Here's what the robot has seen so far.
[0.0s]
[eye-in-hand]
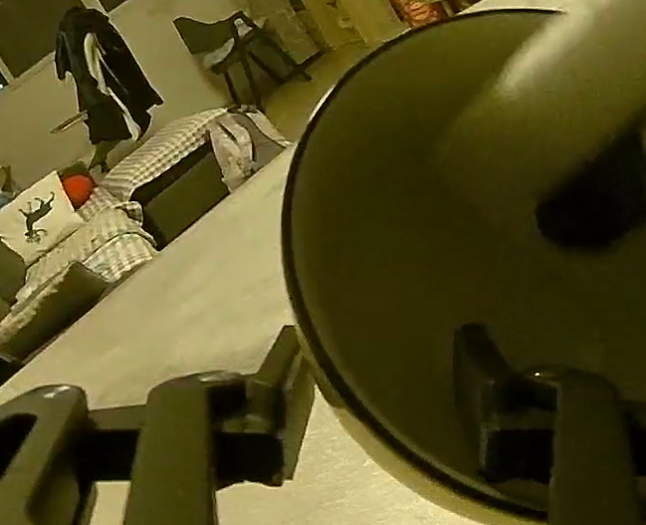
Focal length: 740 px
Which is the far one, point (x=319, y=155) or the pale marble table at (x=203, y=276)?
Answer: The pale marble table at (x=203, y=276) lies farther out.
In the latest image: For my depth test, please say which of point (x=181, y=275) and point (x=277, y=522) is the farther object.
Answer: Point (x=181, y=275) is the more distant one.
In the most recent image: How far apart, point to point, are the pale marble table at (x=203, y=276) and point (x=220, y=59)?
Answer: They're about 189.2 inches apart.
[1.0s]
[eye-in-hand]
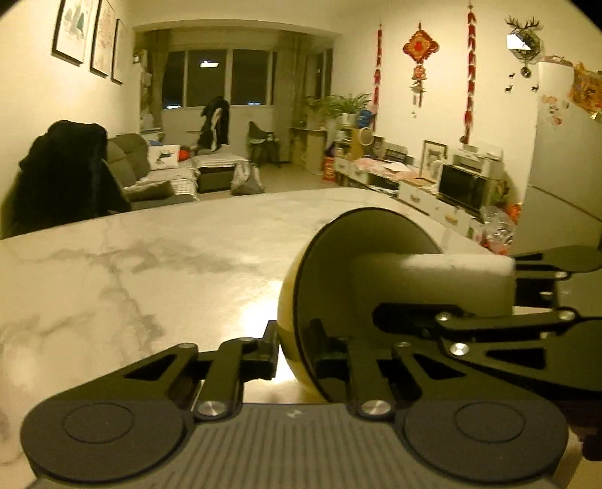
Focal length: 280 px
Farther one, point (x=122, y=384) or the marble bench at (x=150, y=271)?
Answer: That's the marble bench at (x=150, y=271).
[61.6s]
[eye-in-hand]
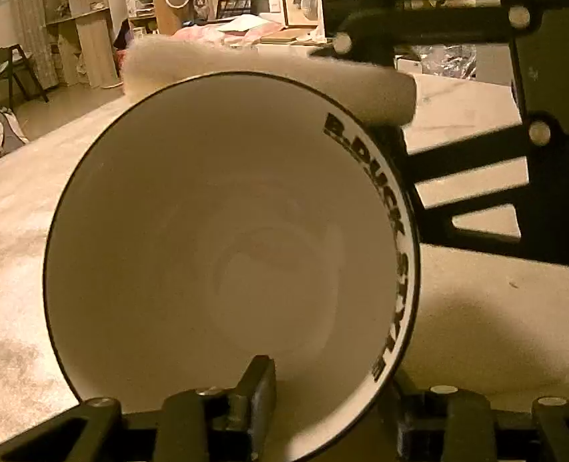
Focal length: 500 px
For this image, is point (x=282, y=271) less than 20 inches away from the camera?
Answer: Yep
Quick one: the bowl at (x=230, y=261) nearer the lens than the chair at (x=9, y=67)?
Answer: Yep
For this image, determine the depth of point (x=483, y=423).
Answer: Roughly 3.2 inches from the viewpoint.
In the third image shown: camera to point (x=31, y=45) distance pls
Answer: Point (x=31, y=45) sits about 209.2 inches away.
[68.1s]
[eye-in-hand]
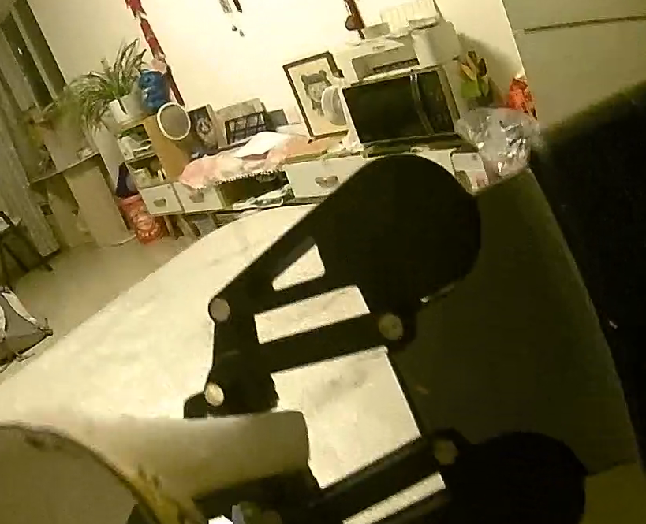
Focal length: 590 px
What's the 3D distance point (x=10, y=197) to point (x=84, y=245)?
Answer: roughly 40.1 inches
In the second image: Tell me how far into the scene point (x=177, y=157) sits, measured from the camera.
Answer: Close to 116.6 inches.
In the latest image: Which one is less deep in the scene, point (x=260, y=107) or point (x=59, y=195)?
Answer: Should be point (x=260, y=107).
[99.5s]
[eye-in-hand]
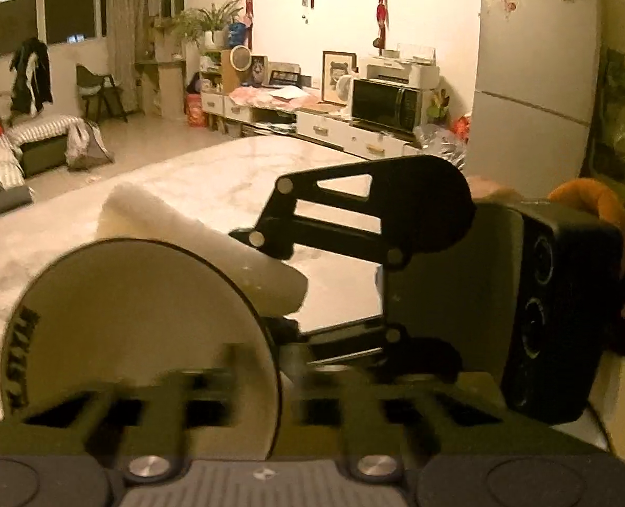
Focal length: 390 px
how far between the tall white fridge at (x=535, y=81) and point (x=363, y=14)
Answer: About 61.9 inches.
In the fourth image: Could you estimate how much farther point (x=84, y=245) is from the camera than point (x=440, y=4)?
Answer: Just about 116.5 inches.
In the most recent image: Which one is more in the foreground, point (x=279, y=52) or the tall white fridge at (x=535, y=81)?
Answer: The tall white fridge at (x=535, y=81).
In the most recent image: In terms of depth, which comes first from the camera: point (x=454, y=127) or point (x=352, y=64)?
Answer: That would be point (x=454, y=127).
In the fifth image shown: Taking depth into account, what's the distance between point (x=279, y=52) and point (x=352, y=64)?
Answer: That's roughly 33.9 inches.
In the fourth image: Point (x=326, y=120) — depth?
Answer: 133.1 inches, roughly.
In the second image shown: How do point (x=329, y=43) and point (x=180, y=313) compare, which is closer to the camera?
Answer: Point (x=180, y=313), it seems.
